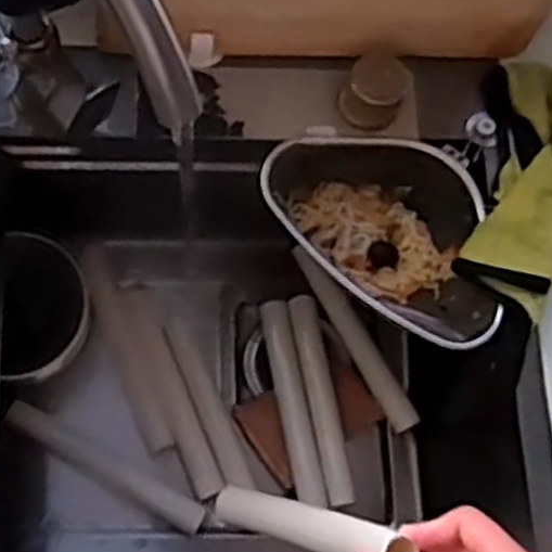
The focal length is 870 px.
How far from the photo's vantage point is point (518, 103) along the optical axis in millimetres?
711

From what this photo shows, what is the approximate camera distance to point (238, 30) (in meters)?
0.67

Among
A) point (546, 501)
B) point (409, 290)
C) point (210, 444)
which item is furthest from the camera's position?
point (210, 444)

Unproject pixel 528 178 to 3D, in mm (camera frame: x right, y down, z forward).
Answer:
(190, -75, 675)

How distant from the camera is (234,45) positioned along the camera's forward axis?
686 millimetres

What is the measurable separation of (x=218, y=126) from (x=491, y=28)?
22.9 cm

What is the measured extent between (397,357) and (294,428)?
0.484 feet

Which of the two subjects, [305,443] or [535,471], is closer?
[535,471]

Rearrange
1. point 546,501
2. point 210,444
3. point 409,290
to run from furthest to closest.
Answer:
point 210,444 > point 409,290 > point 546,501

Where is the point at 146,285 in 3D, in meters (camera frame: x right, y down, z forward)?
(-0.130, 0.010, 0.861)

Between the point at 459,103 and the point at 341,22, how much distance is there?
0.14 m

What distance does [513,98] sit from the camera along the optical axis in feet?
2.34

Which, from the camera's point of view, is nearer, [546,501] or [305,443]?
[546,501]

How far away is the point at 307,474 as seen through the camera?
0.80 meters

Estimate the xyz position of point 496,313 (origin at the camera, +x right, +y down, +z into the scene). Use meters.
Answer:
(0.164, 0.028, 0.673)

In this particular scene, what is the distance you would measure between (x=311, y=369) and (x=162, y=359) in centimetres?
14.3

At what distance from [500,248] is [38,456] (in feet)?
1.72

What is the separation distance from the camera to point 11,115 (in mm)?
674

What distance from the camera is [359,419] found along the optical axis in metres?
0.84

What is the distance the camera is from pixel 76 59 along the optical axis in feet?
2.11

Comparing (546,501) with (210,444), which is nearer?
(546,501)

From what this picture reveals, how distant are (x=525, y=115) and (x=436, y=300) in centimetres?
16.5

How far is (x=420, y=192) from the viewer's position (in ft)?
2.51
